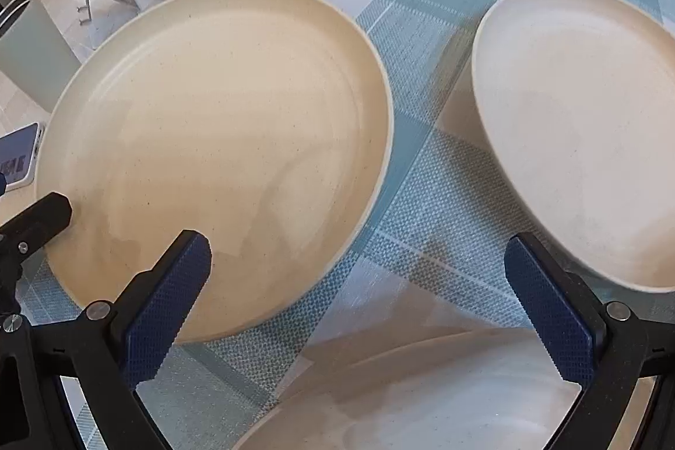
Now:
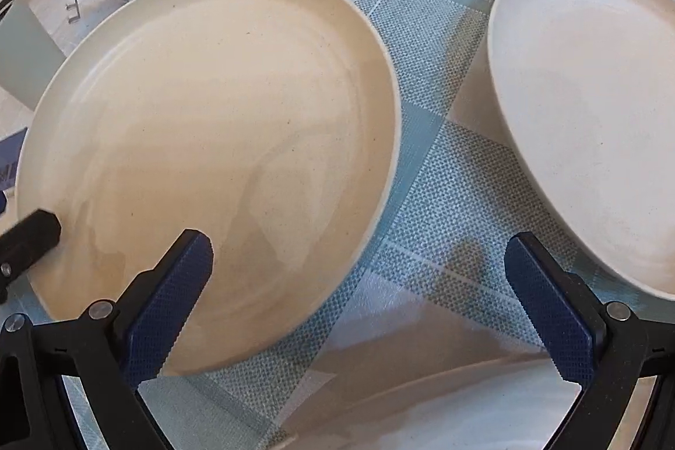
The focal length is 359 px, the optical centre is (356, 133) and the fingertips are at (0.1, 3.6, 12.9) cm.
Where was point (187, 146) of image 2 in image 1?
[198, 145]
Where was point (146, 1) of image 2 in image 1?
[163, 11]
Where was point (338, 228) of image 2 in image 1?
[336, 218]
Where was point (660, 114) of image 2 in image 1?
[636, 128]
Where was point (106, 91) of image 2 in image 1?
[123, 92]
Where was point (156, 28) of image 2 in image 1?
[173, 36]
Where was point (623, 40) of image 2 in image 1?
[603, 59]
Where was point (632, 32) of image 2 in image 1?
[612, 51]
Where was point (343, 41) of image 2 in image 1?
[344, 54]
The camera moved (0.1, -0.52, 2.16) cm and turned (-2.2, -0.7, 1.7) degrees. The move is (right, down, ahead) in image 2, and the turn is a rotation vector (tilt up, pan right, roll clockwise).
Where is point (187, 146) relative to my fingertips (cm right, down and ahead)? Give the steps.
In image 1: (198, 145)
Lens distortion: too large to triangulate
Estimated depth ≈ 16.7 cm
Right of the camera ≈ -8.5 cm
Down from the camera ≈ 0.7 cm
Offset = (right, down, depth) - fingertips = (-8.5, 0.7, 16.7) - (0.1, 3.6, 12.9) = (-8.6, -2.9, 3.8) cm
Between the fingers? no
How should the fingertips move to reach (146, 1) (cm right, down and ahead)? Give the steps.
In image 1: (163, 11)
Lens distortion: too large to triangulate
Estimated depth ≈ 20.1 cm
Right of the camera ≈ -14.3 cm
Down from the camera ≈ -9.0 cm
Offset = (right, down, depth) - fingertips = (-14.3, -9.0, 20.1) - (0.1, 3.6, 12.9) = (-14.4, -12.6, 7.2) cm
Between the fingers? no
